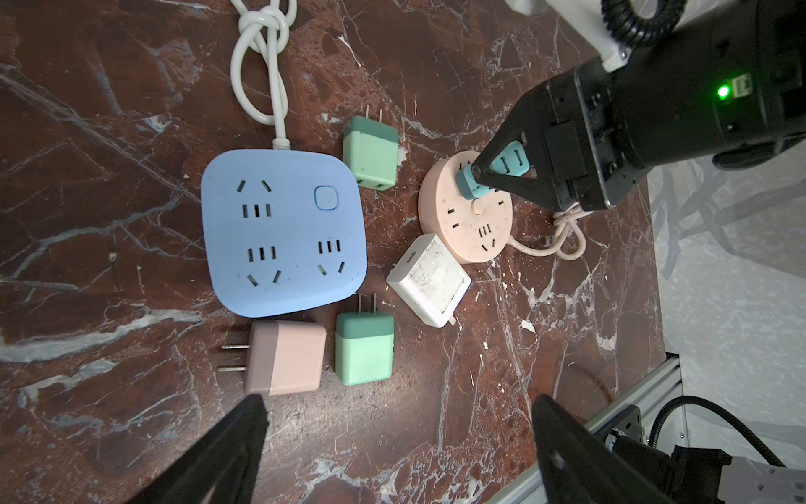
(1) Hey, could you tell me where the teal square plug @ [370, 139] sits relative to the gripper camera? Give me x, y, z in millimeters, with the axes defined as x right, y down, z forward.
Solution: [-24, -81, 220]
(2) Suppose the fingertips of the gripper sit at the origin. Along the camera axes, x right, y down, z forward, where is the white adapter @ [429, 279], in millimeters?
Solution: [24, -29, 142]
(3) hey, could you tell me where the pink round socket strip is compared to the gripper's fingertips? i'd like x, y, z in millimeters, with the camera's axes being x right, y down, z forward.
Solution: [66, -72, 170]
